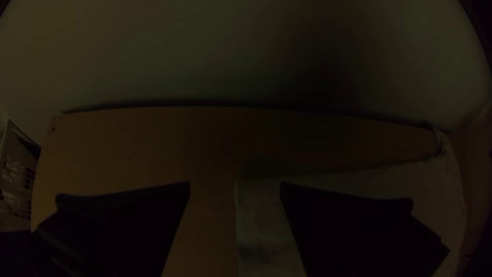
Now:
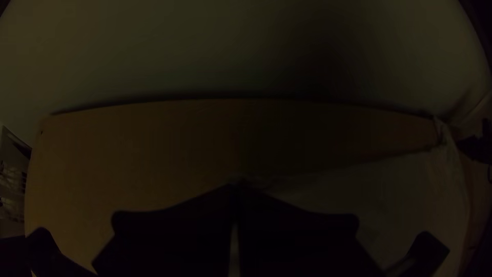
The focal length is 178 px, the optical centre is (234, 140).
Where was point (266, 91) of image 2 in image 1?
[280, 102]
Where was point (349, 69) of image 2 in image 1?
[356, 84]
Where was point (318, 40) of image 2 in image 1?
[330, 58]
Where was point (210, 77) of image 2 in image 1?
[231, 87]
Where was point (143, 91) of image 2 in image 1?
[164, 95]
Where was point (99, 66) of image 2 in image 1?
[121, 69]
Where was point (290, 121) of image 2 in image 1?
[302, 131]
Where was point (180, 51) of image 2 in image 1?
[205, 61]
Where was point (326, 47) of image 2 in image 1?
[336, 64]
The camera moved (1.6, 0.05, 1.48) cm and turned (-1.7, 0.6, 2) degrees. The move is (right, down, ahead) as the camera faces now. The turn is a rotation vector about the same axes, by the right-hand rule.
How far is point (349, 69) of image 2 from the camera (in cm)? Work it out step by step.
In image 1: (356, 84)
Lens distortion: too large to triangulate
Depth ≈ 15.5 cm
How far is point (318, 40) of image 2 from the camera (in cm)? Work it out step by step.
In image 1: (330, 58)
Lens distortion: too large to triangulate
Depth ≈ 12.8 cm
